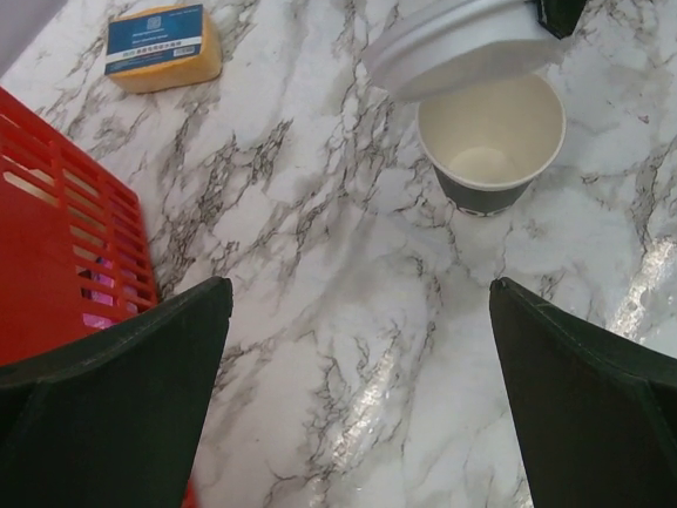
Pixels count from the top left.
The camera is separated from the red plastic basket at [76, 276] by 28.9cm.
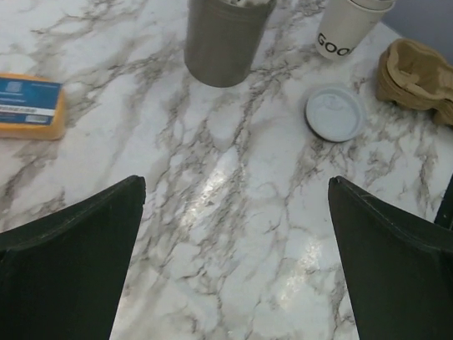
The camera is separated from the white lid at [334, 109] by 50.6cm.
